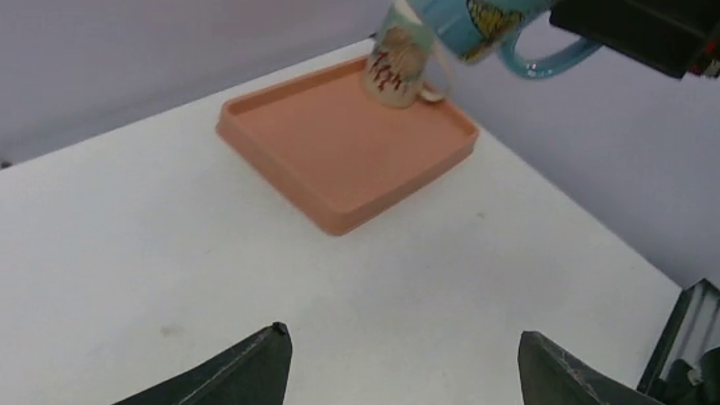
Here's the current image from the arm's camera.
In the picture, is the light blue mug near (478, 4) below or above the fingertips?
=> Above
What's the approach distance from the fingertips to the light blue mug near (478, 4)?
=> 154 mm
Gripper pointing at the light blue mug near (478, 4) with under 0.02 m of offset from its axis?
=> No
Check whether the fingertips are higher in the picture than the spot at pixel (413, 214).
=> No
